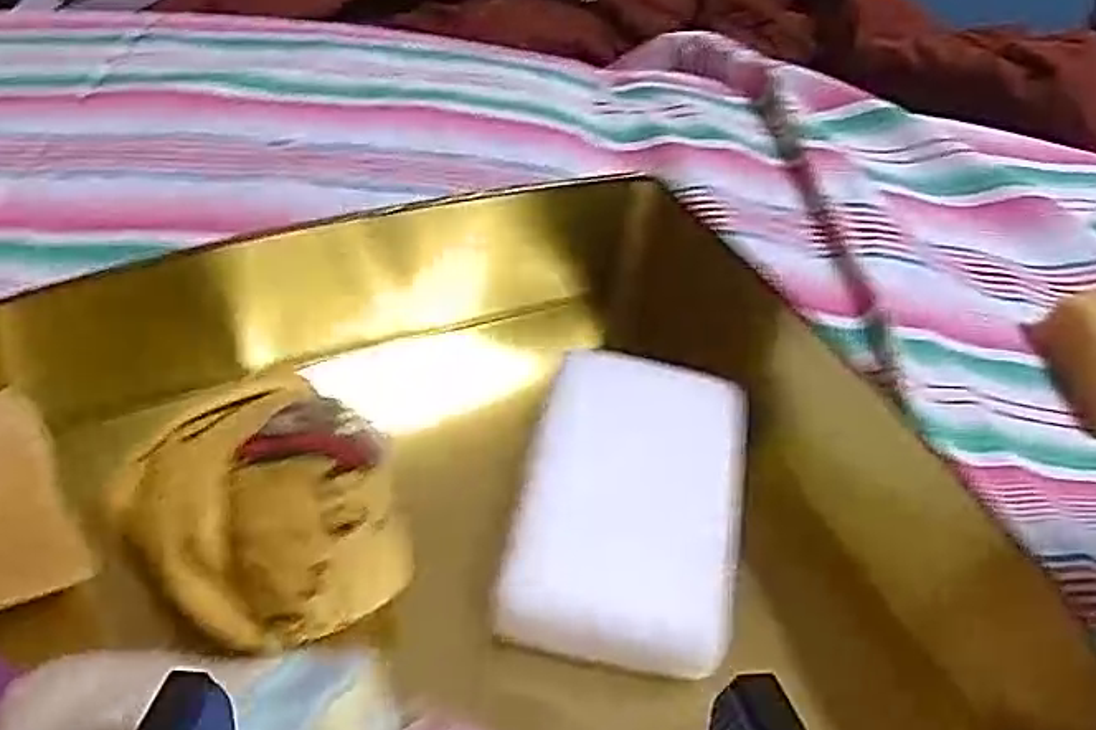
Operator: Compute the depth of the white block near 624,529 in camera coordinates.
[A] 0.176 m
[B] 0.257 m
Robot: B
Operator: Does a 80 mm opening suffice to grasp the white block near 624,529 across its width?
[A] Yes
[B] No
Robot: A
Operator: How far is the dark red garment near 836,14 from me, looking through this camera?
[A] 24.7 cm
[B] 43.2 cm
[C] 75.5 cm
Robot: C
